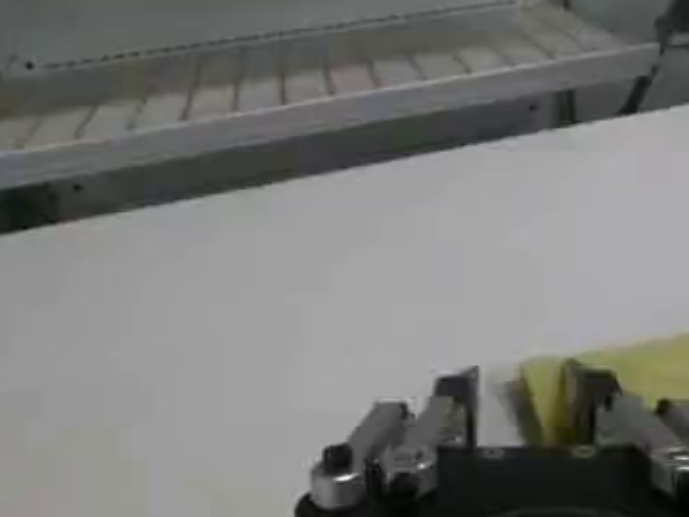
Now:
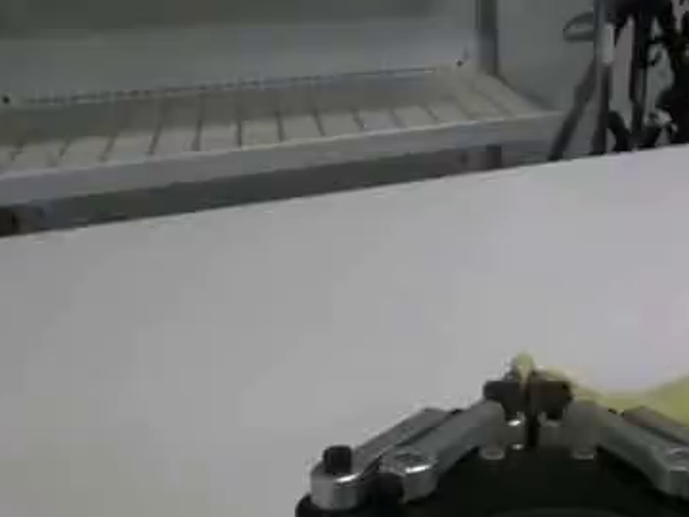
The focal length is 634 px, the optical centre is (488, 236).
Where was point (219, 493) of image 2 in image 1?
out of view
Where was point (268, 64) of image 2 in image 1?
[311, 9]
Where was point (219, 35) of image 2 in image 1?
out of view
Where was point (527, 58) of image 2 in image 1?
out of view
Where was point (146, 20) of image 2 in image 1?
out of view
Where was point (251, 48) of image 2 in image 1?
out of view
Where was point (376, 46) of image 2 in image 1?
out of view
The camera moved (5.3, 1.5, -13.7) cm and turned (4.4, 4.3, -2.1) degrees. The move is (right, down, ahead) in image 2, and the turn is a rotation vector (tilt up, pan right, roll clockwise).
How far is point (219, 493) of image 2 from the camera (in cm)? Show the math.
In image 1: out of view, so can't triangulate
Estimated depth ≈ 26.6 cm
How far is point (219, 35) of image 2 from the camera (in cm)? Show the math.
In image 1: out of view, so can't triangulate
Estimated depth ≈ 112.0 cm
